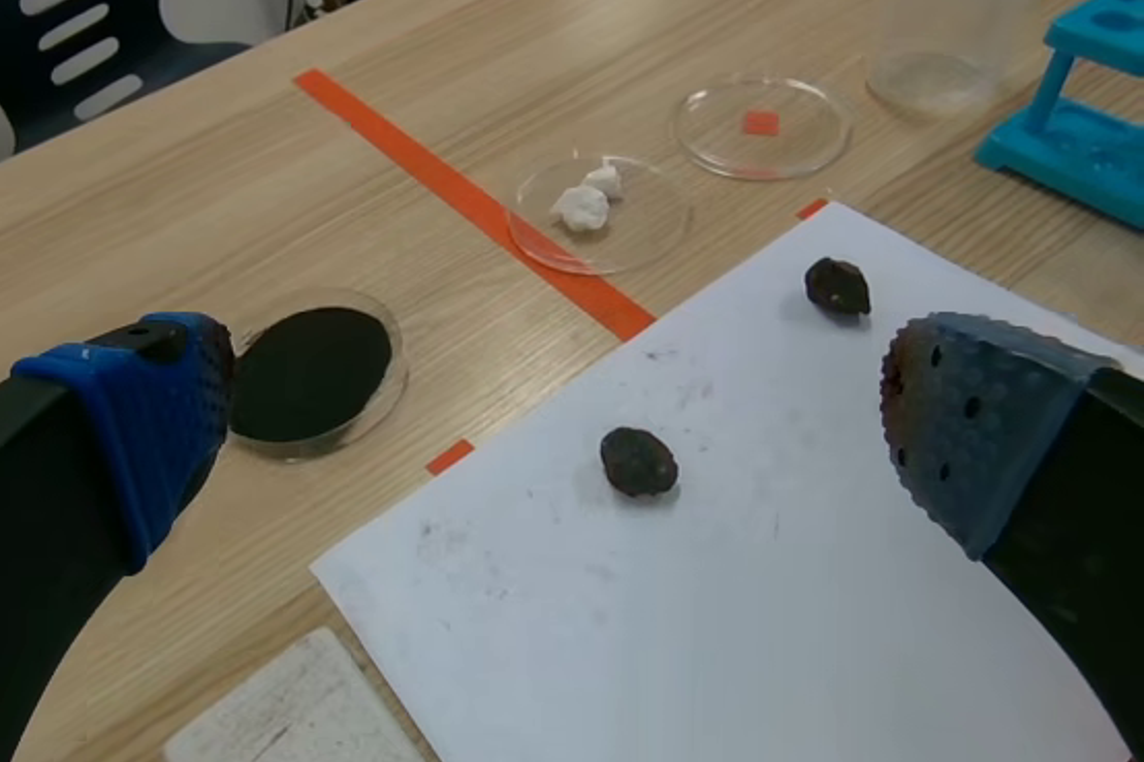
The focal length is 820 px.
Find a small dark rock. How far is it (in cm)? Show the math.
Position in the image: (637, 459)
Endpoints: (604, 462), (674, 462)
Size in the image = 674 - 604 = 70 px
Real size ≈ 2.6 cm
Distance from the camera = focal length * real size / size in the image = 820 * 2.6 / 70 = 30.5 cm
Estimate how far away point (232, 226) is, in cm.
45.1
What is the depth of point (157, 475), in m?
0.10
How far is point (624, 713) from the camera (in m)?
0.25
